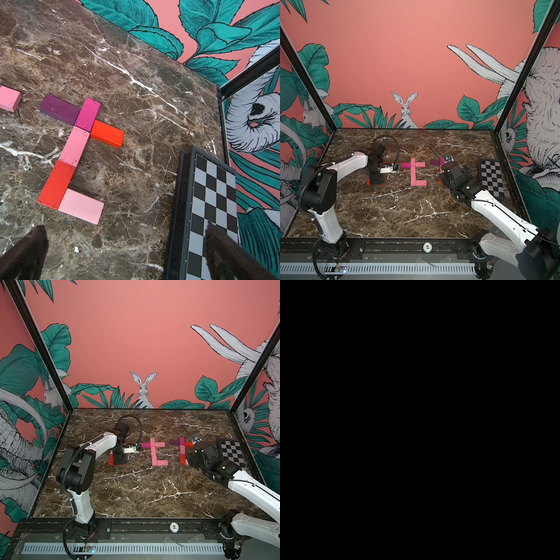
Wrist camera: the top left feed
The checkerboard plate seen at x=213, y=192 sits 28.8 cm from the gripper's fingertips.
